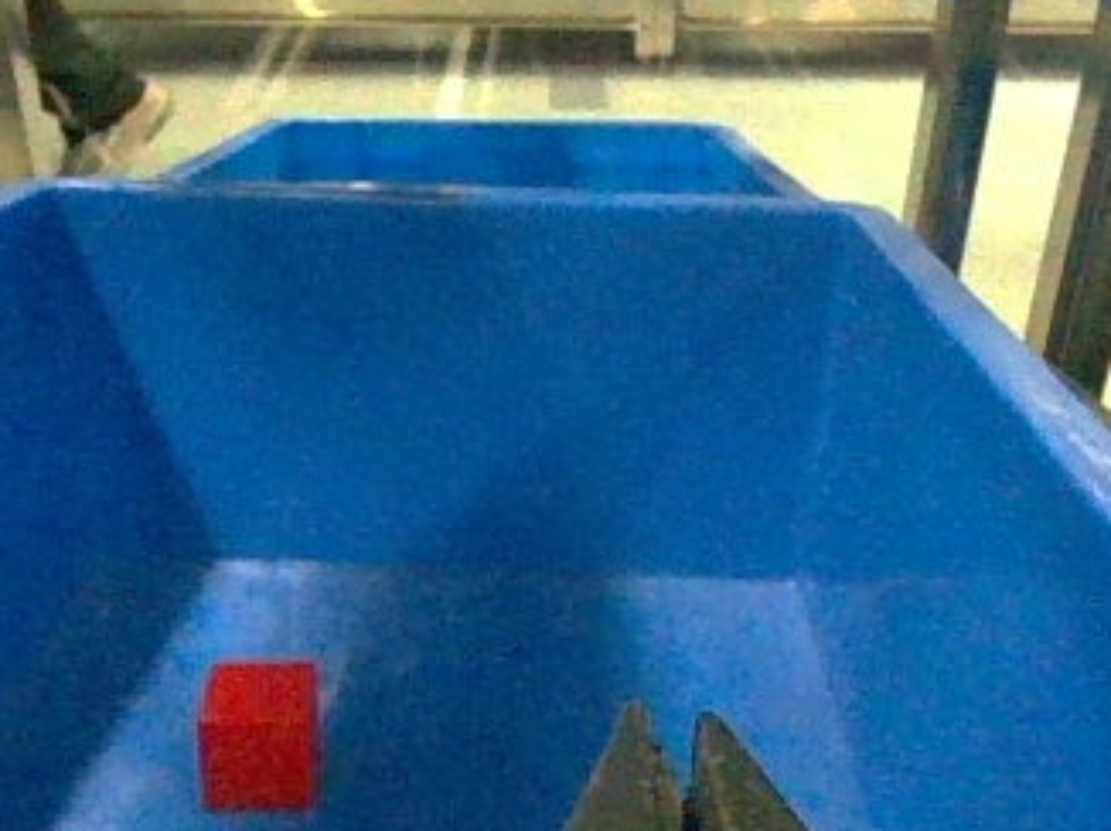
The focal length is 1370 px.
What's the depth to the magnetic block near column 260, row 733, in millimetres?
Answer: 435
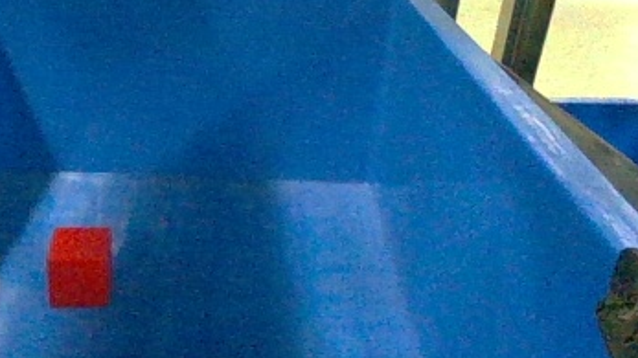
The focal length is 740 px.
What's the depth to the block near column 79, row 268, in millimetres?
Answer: 435
